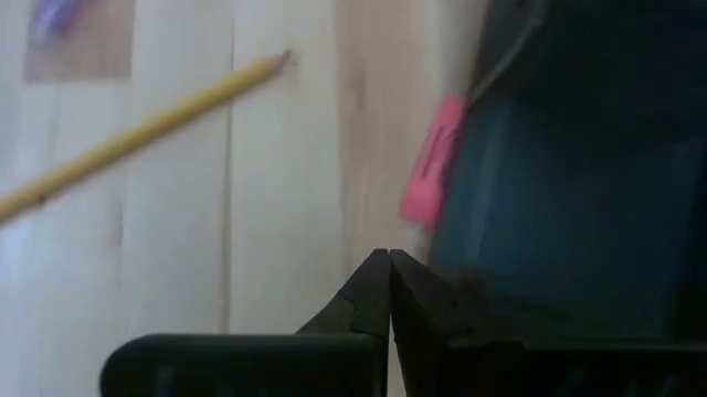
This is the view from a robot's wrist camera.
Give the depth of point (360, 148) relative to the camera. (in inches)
5.8

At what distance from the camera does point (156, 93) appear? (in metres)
0.151

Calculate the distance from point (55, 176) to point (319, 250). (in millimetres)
112

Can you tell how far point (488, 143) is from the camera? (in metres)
0.144

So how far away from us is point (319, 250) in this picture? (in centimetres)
14.1

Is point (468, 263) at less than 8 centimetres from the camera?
No

